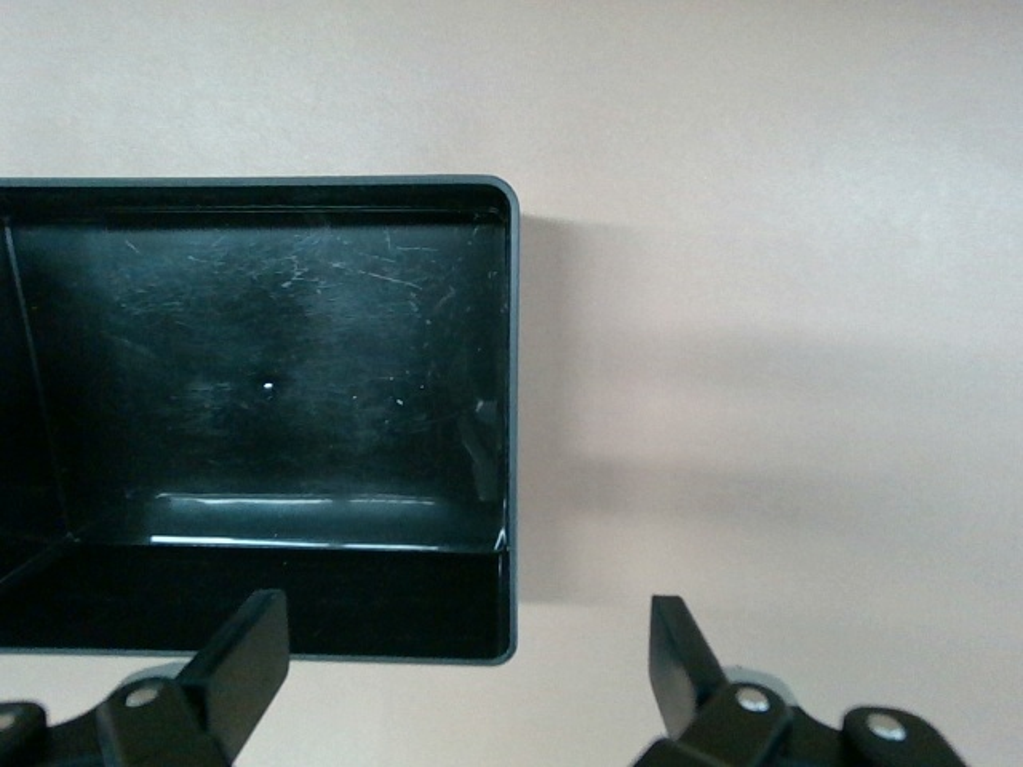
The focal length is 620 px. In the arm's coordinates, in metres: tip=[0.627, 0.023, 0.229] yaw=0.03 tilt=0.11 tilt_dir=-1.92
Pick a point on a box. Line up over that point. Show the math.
Box: at (258, 371)
Where the gripper would land: (509, 401)
Gap right in the picture ≈ -0.158 m
Gap up in the picture ≈ 0.020 m
Picture right, in the arm's axes = (cos(yaw), sin(yaw)) = (cos(0.03), sin(0.03)) = (1.000, 0.030)
Picture up, in the arm's axes = (-sin(yaw), cos(yaw)) = (-0.030, 1.000)
Move = gap right × picture right + gap up × picture up = -0.158 × (1.000, 0.030) + 0.020 × (-0.030, 1.000) = (-0.159, 0.015) m
New position = tip + move = (0.627, 0.023) + (-0.159, 0.015) = (0.468, 0.038) m
Length of the move = √((-0.159)² + 0.015²) = 0.160 m
Lined up before the move (within 0.02 m)? 0.160 ≥ 0.02, so no
